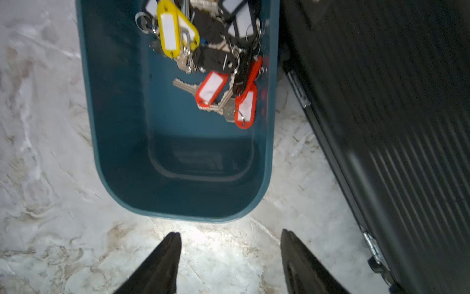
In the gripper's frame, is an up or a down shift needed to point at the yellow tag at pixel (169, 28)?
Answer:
up
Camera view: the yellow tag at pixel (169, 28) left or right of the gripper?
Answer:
left
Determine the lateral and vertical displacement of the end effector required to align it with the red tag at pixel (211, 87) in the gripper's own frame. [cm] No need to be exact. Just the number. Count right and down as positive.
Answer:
[-3, -6]
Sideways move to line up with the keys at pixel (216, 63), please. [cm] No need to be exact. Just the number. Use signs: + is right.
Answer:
-2
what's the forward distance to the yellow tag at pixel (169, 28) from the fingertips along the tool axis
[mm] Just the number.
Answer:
145
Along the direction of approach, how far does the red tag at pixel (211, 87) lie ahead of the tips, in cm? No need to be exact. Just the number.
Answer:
14
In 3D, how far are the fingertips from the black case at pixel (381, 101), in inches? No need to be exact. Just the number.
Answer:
5
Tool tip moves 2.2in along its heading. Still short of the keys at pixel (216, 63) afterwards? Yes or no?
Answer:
Yes
